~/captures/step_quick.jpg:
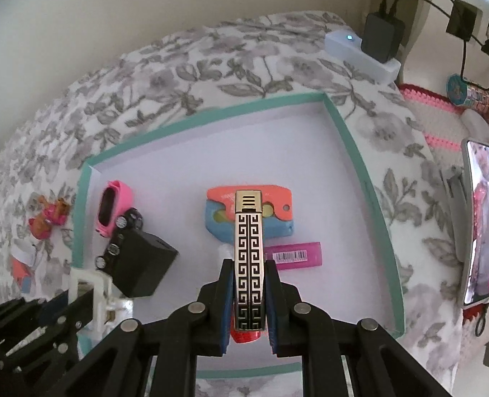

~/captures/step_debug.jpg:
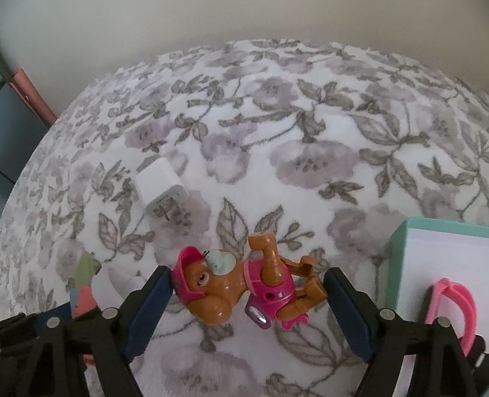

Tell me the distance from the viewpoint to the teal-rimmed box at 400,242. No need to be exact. 112 mm
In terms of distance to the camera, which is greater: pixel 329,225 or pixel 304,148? pixel 304,148
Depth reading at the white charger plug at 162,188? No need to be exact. 177 mm
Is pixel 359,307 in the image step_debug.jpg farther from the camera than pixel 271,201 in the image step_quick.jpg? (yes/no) no
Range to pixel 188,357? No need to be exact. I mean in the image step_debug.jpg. 127 mm
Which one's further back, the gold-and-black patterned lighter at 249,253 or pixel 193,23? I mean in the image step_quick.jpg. pixel 193,23
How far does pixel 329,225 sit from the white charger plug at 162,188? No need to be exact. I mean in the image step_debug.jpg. 137 mm
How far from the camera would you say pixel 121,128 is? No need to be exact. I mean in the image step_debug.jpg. 302 mm
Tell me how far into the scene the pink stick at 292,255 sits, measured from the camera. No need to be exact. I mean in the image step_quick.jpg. 162 mm
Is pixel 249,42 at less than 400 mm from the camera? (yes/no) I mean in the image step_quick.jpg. yes
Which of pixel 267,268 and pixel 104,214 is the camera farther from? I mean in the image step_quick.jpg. pixel 104,214
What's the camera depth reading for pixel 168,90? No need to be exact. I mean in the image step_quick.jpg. 281 mm
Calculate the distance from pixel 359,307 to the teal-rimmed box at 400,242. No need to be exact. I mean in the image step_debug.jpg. 70 mm
